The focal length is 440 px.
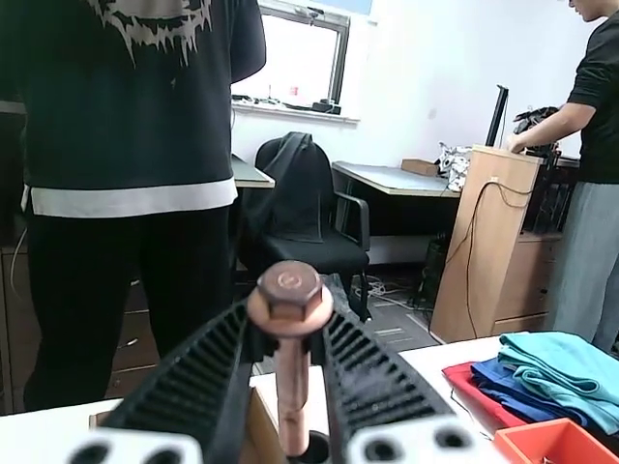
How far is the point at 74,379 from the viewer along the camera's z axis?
0.90 meters

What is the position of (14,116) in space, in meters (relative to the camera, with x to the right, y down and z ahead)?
(-0.593, -0.229, 0.875)

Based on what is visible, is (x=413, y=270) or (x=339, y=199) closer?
(x=339, y=199)

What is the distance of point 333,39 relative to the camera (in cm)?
196.1

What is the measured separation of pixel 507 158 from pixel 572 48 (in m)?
1.35

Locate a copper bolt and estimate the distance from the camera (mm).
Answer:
(291, 330), 112 mm

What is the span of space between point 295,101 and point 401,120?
57.7 centimetres

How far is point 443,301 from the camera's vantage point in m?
1.96

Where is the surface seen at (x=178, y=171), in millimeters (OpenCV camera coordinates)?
(-241, -109, 800)

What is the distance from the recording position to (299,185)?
6.124 ft

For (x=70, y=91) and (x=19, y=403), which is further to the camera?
(x=19, y=403)

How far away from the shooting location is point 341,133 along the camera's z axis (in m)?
2.10

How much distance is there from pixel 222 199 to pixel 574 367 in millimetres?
640

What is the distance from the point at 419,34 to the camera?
209.5 cm

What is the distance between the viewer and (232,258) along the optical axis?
1.94 metres

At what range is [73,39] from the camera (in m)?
0.68

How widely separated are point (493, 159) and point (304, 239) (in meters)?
0.82

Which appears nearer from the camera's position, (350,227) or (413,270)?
(350,227)
